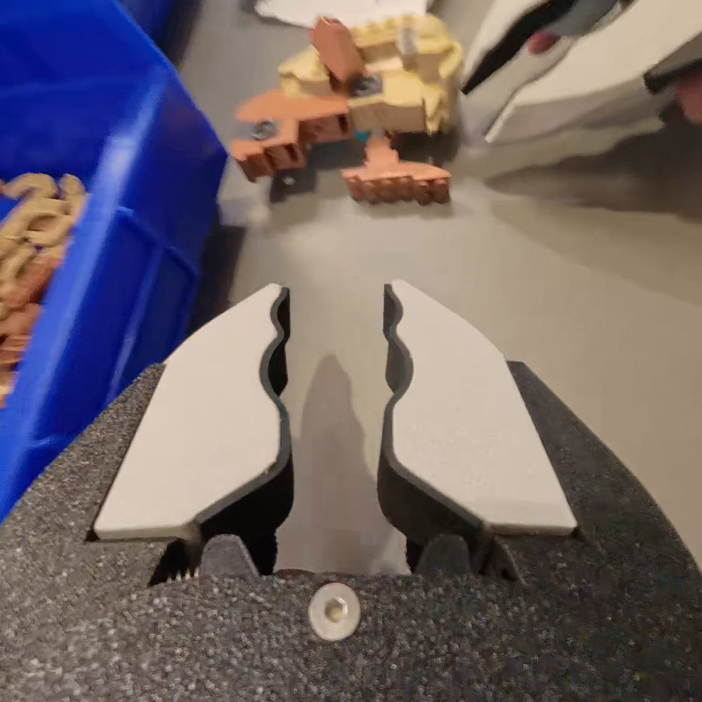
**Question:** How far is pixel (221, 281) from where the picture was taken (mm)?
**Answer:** 213

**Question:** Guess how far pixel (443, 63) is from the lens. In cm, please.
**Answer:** 17.0

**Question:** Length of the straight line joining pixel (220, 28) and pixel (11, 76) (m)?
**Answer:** 0.157

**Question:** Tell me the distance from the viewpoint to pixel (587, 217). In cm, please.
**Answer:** 18.1

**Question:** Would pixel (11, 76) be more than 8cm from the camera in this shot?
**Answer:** Yes.

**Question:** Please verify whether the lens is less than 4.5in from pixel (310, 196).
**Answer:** No.

